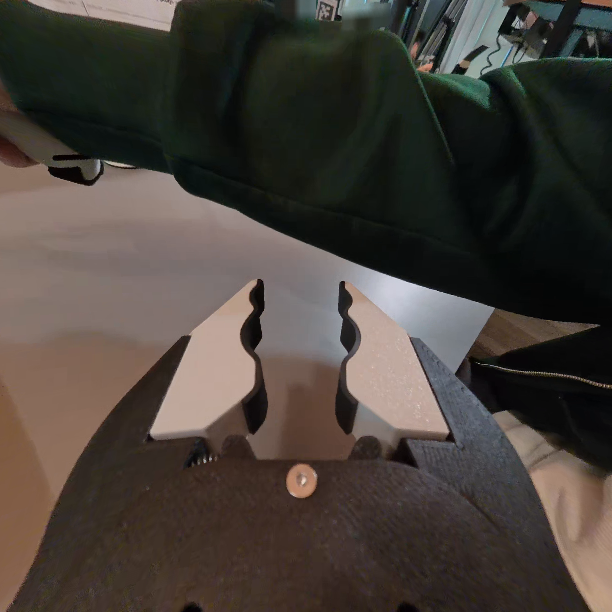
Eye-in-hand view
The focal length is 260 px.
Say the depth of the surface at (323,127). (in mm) Depth: 112 millimeters.
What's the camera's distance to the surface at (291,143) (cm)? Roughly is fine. 12 centimeters.
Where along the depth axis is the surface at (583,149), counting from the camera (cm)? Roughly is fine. Close to 10 centimeters.
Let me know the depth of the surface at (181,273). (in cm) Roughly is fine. It's about 25 centimeters away.
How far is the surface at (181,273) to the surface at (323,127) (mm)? I get 195 millimeters.
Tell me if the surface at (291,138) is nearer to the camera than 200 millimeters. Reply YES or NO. YES
